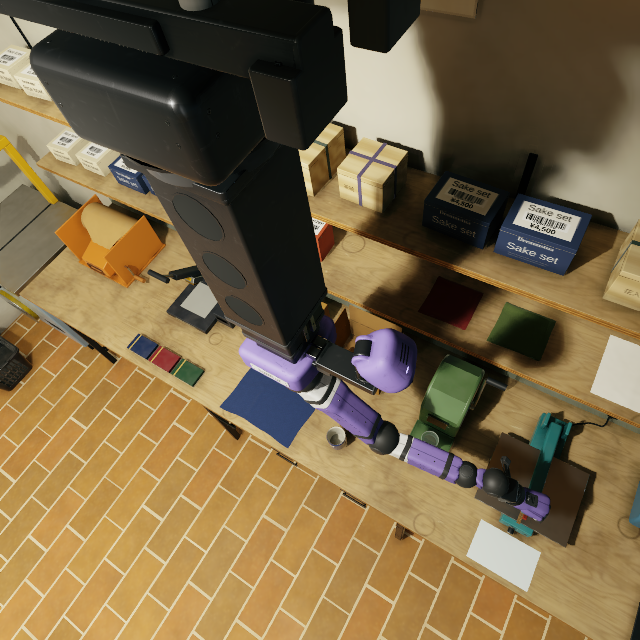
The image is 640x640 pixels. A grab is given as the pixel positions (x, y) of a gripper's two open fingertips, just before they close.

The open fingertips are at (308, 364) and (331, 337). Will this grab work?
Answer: Yes

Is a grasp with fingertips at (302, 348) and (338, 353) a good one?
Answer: No

